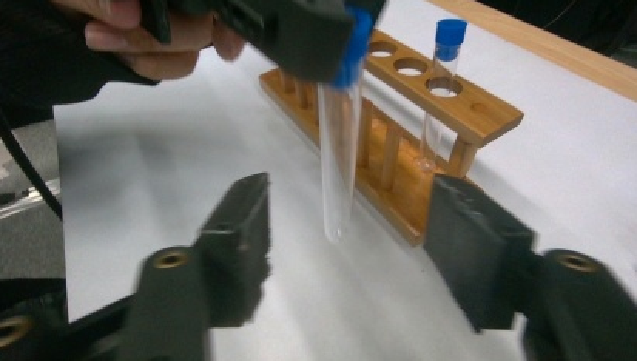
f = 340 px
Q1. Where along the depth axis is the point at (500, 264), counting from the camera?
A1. Roughly 2.8 inches.

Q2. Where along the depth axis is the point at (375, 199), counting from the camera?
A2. Roughly 9.9 inches.

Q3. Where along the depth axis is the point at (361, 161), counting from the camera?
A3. Roughly 10.3 inches.

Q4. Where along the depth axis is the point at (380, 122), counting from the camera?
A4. Roughly 11.8 inches.

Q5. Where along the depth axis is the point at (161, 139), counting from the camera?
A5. Roughly 12.7 inches.

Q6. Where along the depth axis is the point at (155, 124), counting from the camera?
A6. Roughly 13.3 inches.

